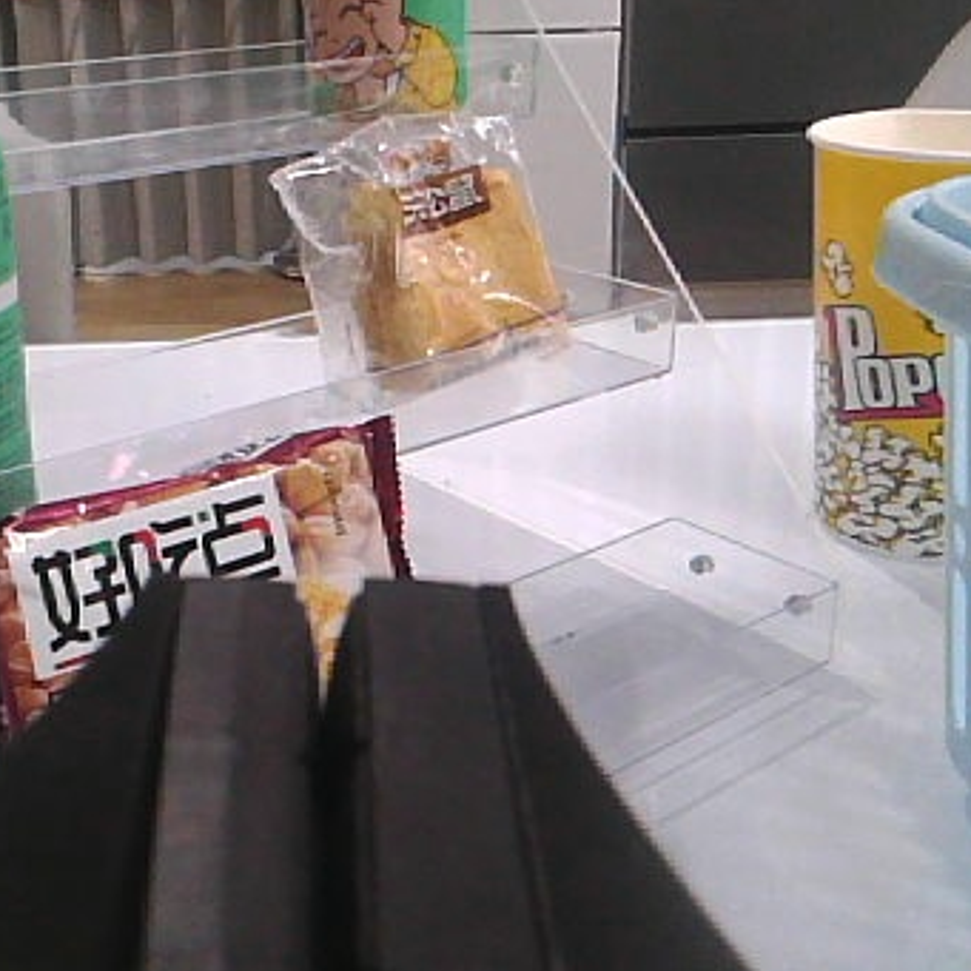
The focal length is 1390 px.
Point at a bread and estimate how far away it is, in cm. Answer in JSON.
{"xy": [439, 254], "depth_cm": 50.4}
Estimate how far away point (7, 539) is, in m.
0.349
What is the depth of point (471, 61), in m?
0.553
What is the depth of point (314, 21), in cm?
54.1
